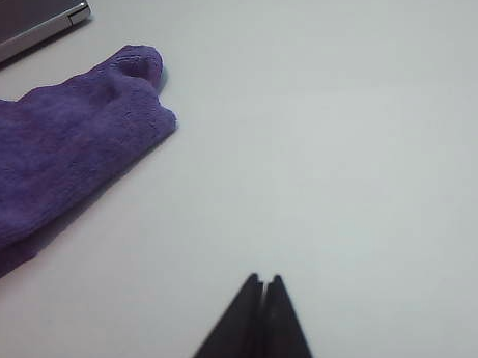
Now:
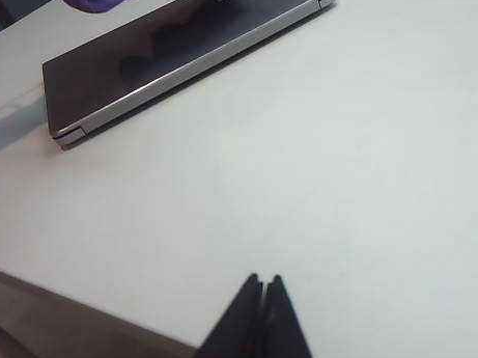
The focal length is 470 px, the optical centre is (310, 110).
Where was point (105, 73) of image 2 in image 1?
out of view
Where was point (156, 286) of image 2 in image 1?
out of view
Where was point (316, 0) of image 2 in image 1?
[66, 15]
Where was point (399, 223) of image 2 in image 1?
[153, 235]
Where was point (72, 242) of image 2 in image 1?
out of view
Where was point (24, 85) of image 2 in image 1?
out of view
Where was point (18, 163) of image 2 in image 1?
out of view
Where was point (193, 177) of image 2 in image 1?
out of view
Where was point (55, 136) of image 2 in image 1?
out of view
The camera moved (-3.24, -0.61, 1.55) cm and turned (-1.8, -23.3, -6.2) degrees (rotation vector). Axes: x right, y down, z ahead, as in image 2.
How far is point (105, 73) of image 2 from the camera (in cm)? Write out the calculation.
In image 1: out of view, so can't triangulate
Estimated depth ≈ 51.9 cm
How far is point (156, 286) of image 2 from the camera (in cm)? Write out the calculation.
In image 1: out of view, so can't triangulate
Estimated depth ≈ 27.8 cm
